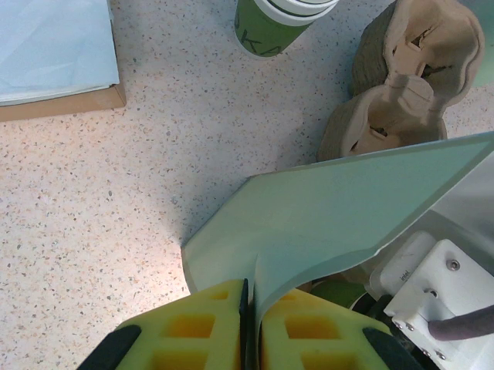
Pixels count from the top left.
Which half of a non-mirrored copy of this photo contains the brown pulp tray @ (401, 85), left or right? right
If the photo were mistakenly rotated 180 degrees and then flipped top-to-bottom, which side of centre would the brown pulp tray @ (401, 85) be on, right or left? left
